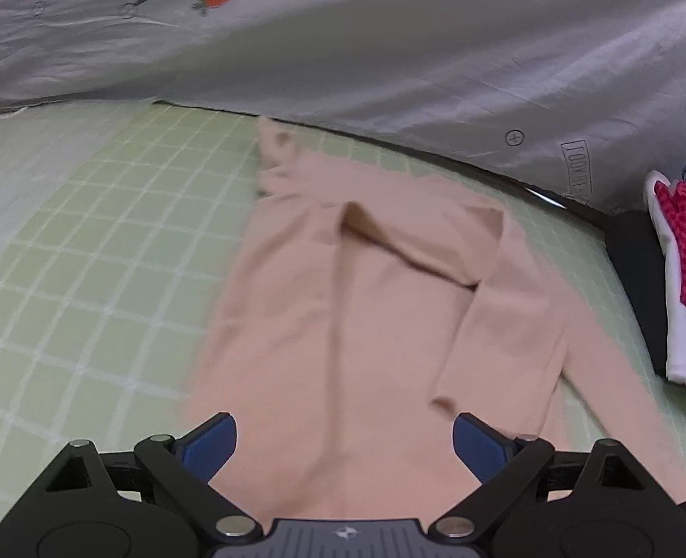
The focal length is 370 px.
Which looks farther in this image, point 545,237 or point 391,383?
point 545,237

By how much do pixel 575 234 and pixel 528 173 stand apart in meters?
0.13

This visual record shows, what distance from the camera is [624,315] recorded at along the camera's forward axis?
0.39 meters

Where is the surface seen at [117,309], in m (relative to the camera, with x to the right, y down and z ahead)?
(-0.151, 0.016, 0.217)

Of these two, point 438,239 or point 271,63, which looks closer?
point 438,239

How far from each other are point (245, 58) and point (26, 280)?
0.37 meters

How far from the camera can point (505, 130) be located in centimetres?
43.7

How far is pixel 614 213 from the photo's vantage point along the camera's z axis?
0.49 m

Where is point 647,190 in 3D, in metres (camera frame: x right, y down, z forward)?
(0.455, -0.155, 0.413)

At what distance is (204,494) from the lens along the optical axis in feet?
0.21

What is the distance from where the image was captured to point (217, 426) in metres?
0.11

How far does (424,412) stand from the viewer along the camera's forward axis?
0.718ft

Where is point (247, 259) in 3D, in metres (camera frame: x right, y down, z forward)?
(-0.070, -0.015, 0.267)

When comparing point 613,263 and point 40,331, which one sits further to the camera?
point 613,263

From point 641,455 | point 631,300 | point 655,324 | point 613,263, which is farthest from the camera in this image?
point 613,263

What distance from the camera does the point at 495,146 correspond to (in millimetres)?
458

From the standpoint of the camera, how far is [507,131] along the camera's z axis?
437 millimetres

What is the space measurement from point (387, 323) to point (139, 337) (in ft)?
0.56

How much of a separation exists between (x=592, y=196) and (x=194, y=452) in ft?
2.00

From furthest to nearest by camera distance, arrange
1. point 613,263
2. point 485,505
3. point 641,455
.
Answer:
point 613,263
point 641,455
point 485,505

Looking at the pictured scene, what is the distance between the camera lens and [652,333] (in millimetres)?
350

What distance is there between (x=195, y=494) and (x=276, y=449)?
125mm

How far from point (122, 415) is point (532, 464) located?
198mm
